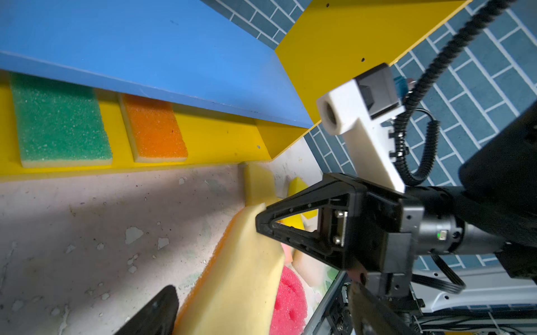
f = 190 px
> After a horizontal flip of the image, would the pink sponge near column 288, row 323 sit on the right side of the green sponge near column 60, row 127?
no
> To carry the green sponge near column 60, row 127 over to the outer orange sponge near column 155, row 138, should the arm head toward the right side of the frame?
yes
> Which way would you flick the pink sponge near column 288, row 323, left or right from the camera's view, to shrink its gap to the outer orange sponge near column 155, row 138?
left
